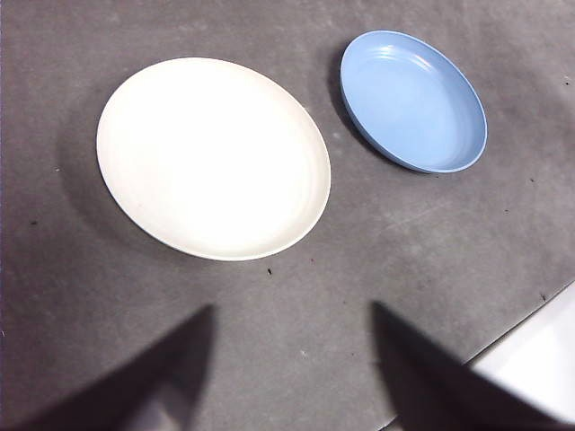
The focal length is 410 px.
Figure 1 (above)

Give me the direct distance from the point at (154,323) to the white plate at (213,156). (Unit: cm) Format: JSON {"estimate_cm": 15}
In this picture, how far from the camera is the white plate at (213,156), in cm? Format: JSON {"estimate_cm": 37}
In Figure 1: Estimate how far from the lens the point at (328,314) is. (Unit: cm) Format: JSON {"estimate_cm": 36}
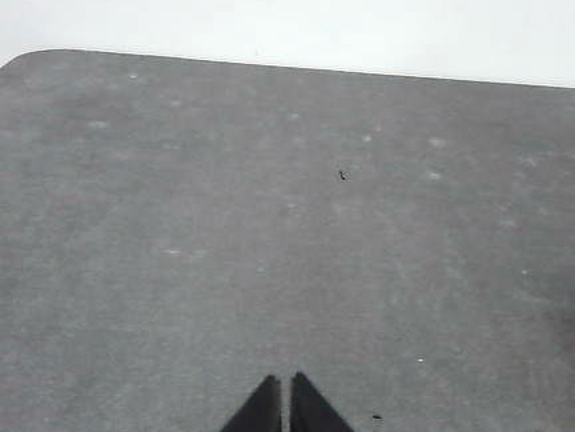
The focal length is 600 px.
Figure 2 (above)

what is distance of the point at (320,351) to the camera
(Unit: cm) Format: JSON {"estimate_cm": 30}
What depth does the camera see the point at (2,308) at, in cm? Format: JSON {"estimate_cm": 31}
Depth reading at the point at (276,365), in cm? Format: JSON {"estimate_cm": 29}
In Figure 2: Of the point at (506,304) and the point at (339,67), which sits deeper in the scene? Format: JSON {"estimate": "point at (339,67)"}
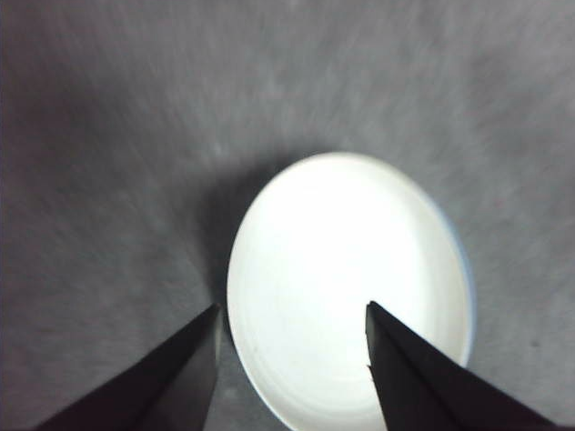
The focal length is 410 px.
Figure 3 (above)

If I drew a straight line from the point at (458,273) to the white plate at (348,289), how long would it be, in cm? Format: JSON {"estimate_cm": 9}
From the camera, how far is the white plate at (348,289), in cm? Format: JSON {"estimate_cm": 31}
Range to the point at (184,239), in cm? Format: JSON {"estimate_cm": 29}
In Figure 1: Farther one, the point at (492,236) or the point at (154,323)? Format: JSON {"estimate": "point at (492,236)"}
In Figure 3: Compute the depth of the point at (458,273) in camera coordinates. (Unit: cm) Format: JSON {"estimate_cm": 33}
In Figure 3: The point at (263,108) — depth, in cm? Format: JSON {"estimate_cm": 33}
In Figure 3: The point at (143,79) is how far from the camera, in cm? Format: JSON {"estimate_cm": 30}
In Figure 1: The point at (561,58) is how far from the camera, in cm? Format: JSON {"estimate_cm": 70}
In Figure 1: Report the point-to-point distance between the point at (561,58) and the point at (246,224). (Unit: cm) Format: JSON {"estimate_cm": 67}
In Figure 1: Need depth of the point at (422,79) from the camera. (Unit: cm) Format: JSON {"estimate_cm": 53}
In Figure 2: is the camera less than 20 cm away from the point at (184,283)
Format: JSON {"estimate": false}
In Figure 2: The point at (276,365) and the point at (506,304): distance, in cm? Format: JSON {"estimate_cm": 15}
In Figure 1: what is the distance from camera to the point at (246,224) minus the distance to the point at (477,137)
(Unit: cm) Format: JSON {"estimate_cm": -14}
